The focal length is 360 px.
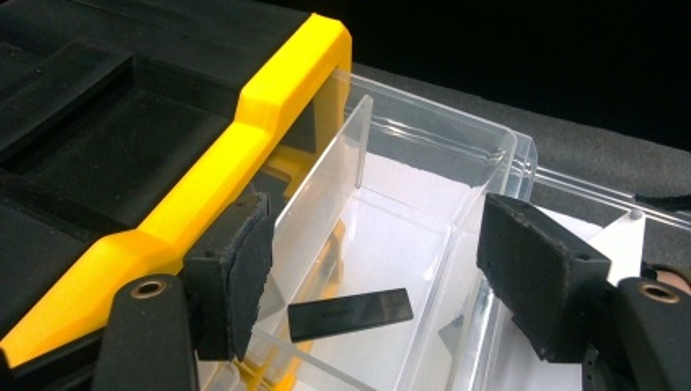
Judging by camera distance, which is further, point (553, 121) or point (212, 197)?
point (553, 121)

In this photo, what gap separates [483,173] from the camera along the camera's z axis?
169mm

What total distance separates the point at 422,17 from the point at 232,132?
1.276m

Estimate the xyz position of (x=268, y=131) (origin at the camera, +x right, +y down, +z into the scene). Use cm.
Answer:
(-2.8, -2.4, 12.9)

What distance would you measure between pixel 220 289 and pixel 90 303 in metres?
0.043

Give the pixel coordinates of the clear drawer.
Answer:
(432, 147)

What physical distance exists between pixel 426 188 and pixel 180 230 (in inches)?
5.31

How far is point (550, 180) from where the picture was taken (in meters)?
1.311

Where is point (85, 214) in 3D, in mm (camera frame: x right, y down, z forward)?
(-76, 5, 102)

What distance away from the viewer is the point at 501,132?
0.496 feet

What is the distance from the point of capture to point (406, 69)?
1406 mm

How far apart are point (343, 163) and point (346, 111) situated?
1.11 inches

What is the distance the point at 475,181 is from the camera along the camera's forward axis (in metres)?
0.177

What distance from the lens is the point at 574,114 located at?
1347 millimetres

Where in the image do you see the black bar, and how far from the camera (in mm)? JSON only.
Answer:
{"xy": [351, 313], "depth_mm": 178}

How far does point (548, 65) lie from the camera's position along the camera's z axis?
1223 mm

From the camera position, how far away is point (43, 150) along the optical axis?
0.118 m
